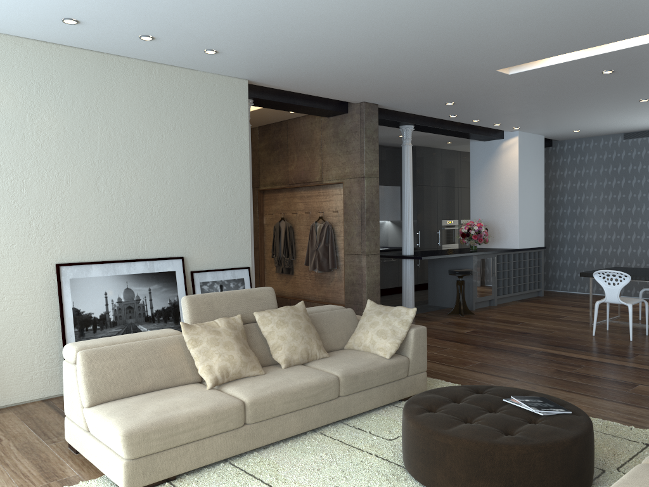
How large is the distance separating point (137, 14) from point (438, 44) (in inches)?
98.4

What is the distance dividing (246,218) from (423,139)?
18.6 feet

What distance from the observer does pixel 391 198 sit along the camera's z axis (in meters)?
11.6

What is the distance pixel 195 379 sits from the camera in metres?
3.79

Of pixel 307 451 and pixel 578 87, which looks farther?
pixel 578 87

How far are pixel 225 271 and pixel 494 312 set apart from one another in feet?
15.7

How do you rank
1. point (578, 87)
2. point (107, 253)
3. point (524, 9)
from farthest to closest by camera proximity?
point (578, 87) > point (107, 253) > point (524, 9)

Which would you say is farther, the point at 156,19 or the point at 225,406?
the point at 156,19

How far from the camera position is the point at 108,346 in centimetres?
357

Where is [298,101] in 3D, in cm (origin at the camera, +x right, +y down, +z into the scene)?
(-32, -173, 688)

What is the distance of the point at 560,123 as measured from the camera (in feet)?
29.8

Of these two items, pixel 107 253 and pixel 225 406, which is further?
pixel 107 253

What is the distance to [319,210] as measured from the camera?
26.6 ft

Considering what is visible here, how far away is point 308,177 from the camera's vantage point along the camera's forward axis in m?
8.10

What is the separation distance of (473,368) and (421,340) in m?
1.23

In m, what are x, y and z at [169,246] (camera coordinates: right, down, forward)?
(-1.51, 0.03, 5.47)

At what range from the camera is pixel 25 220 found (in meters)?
4.61

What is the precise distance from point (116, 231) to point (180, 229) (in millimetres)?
645

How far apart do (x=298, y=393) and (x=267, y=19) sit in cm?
275

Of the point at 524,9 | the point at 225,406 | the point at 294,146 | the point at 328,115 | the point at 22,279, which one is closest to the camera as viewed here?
the point at 225,406

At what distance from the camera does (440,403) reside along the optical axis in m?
3.37

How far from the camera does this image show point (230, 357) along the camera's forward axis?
149 inches

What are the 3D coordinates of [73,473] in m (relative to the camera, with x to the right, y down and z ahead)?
(-1.48, 1.35, 3.31)
